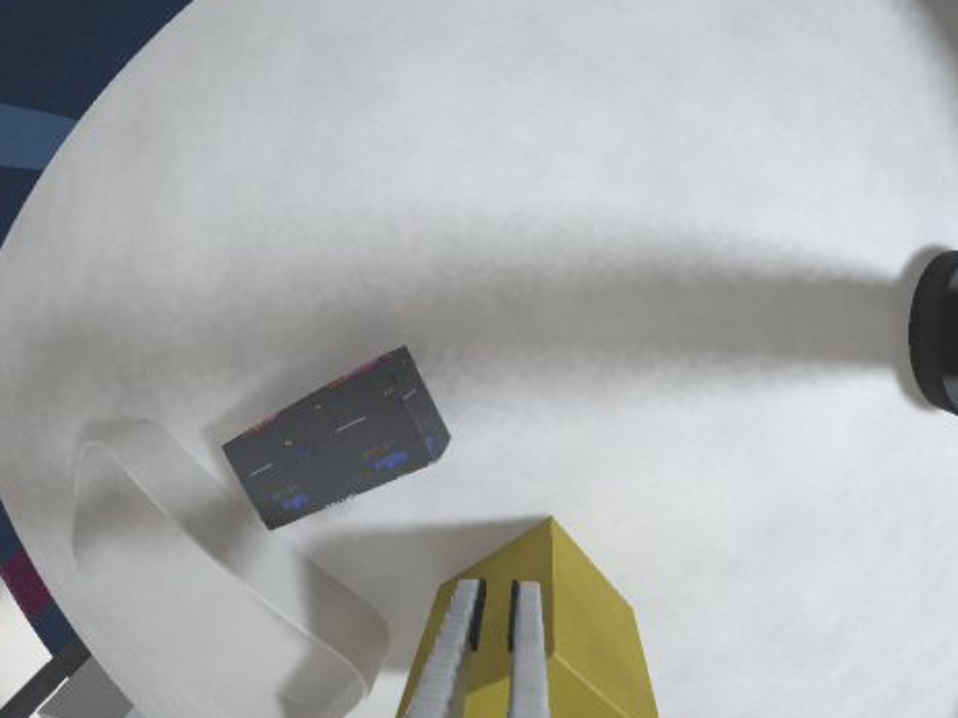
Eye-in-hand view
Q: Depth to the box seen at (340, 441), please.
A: Around 6 inches.
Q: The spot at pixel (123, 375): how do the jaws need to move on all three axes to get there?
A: Left by 9 inches, up by 2 inches and forward by 3 inches.
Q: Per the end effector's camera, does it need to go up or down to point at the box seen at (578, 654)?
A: Down.
